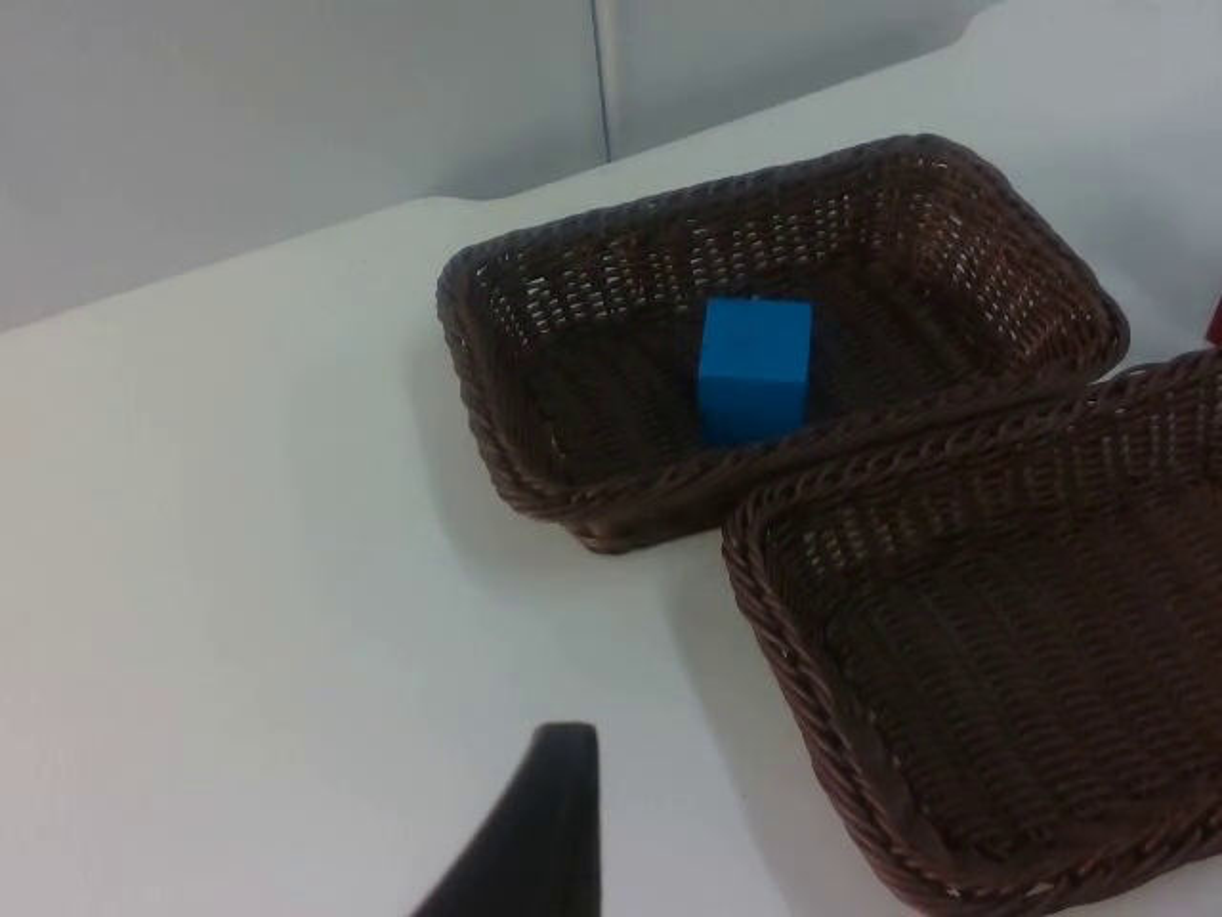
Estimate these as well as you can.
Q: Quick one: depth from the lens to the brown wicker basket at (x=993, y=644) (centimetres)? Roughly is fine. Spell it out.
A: forty-nine centimetres
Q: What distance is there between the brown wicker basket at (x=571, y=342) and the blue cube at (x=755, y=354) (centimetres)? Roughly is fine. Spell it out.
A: thirteen centimetres
